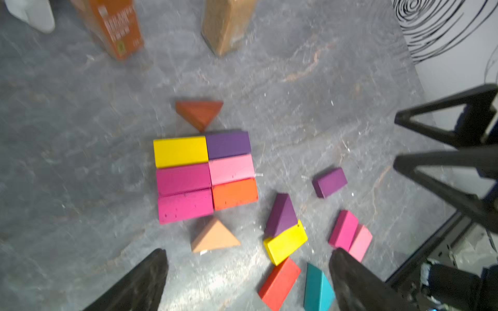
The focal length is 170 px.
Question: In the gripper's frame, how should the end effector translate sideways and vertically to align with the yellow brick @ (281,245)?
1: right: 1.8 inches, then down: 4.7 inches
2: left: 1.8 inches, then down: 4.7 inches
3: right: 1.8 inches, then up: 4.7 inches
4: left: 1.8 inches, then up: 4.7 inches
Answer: 1

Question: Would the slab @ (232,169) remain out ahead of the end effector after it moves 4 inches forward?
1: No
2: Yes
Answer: 2

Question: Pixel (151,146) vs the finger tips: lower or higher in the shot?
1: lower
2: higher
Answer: 2

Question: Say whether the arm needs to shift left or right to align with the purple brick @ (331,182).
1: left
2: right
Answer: 2

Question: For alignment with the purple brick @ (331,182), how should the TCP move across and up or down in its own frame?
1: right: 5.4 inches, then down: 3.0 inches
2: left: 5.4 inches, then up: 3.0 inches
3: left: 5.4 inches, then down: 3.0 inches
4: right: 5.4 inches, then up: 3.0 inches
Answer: 1

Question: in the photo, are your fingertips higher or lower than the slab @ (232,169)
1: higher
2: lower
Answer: 2

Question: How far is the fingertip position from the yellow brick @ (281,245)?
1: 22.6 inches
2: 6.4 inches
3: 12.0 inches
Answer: 2

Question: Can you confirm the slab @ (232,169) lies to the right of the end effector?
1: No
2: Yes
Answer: 1

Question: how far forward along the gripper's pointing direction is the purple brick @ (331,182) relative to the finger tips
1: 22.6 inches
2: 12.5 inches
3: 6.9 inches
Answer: 3

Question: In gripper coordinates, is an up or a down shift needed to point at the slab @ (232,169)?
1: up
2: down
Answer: 2

